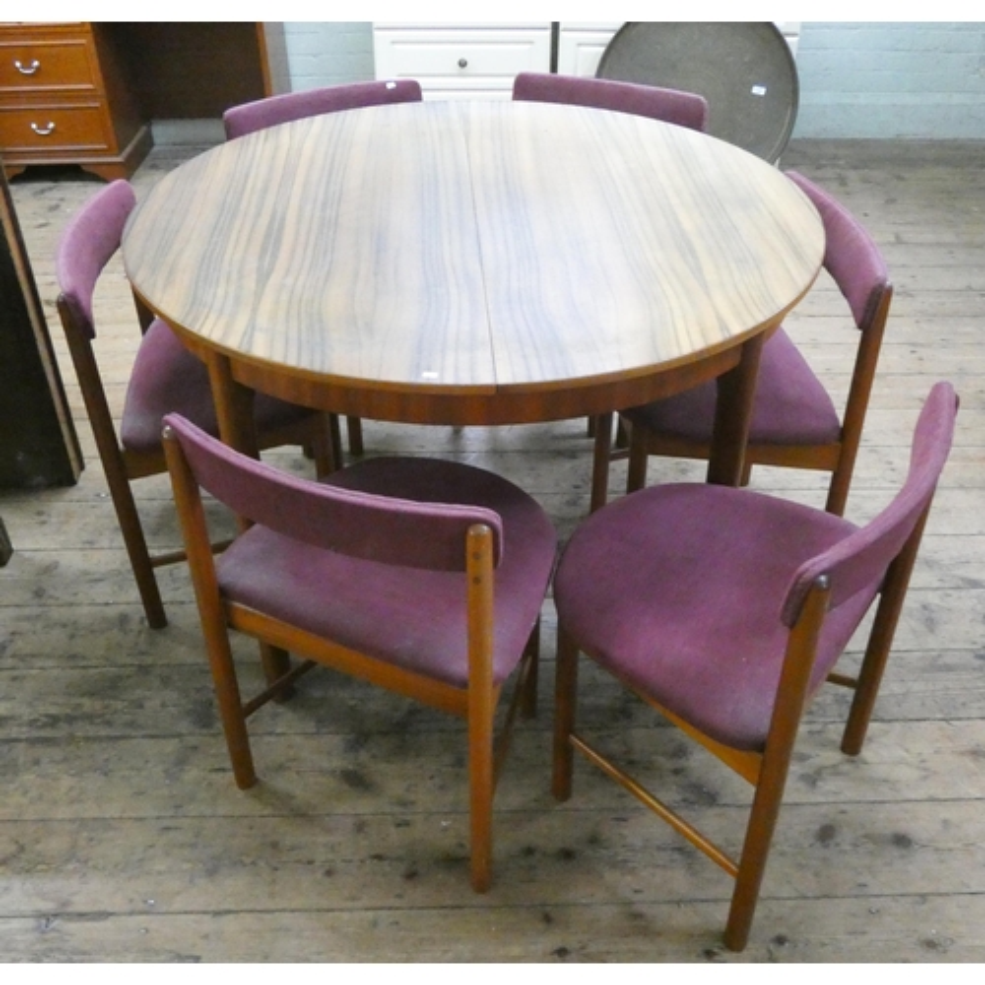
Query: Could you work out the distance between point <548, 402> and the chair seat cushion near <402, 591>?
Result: 0.33 metres
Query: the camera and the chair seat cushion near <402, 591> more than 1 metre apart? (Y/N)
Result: Y
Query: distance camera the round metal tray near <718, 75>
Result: 4.16 metres
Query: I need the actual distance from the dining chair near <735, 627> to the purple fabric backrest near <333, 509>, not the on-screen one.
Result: 0.59 metres
